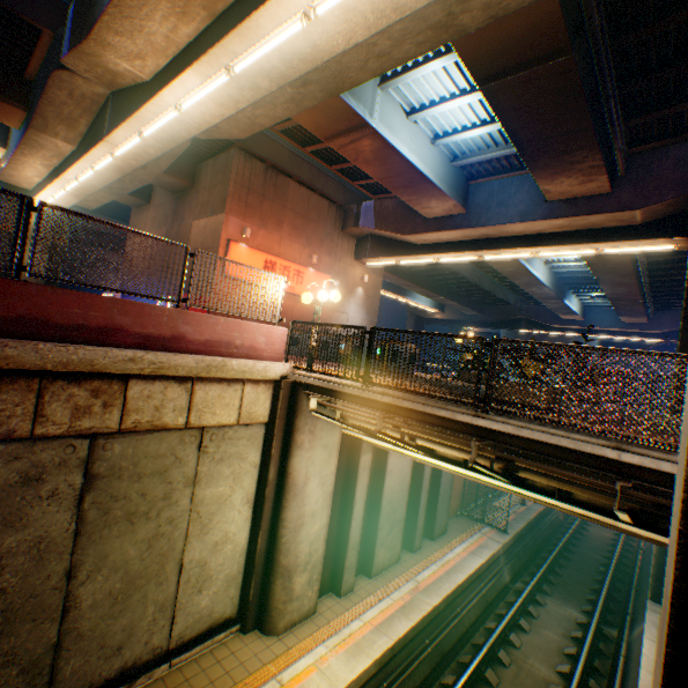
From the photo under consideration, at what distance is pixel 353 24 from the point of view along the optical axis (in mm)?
6299

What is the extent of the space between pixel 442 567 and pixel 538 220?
44.3 ft

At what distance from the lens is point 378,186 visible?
19365 millimetres

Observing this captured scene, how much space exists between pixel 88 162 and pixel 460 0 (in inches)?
546

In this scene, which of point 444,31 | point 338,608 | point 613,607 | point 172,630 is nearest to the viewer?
point 444,31

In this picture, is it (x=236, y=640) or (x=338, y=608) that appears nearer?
(x=236, y=640)

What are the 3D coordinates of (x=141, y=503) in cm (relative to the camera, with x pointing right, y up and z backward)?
(-378, -297, -693)

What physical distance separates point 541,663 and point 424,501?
520 cm

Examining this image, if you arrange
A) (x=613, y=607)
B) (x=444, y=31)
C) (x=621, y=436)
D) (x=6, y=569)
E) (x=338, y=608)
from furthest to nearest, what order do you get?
(x=613, y=607), (x=338, y=608), (x=444, y=31), (x=6, y=569), (x=621, y=436)

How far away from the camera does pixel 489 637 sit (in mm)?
11020

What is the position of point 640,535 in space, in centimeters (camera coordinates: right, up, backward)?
(525, -341, -669)

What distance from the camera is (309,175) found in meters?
19.8

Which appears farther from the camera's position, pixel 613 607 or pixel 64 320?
pixel 613 607

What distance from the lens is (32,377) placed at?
550 centimetres

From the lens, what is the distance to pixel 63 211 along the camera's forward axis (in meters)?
5.76

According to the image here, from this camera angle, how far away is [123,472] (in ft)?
21.7

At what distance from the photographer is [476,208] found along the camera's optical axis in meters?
16.6

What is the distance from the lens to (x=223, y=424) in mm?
8055

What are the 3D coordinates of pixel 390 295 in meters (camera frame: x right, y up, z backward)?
(5.41, 5.72, -43.44)

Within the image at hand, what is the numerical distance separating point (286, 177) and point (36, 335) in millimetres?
15449

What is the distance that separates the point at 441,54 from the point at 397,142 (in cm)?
280

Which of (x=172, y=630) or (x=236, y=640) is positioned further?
(x=236, y=640)

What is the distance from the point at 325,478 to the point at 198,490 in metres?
3.11
